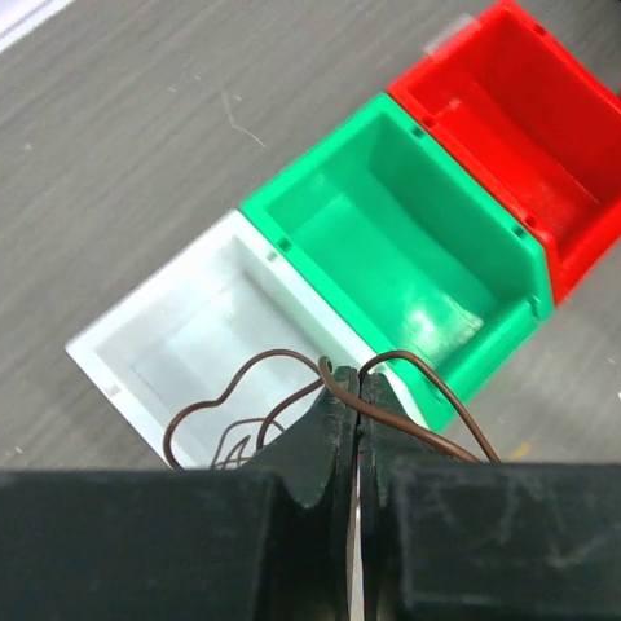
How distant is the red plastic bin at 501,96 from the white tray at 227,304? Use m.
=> 0.266 m.
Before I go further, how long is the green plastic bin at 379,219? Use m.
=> 0.180 m.
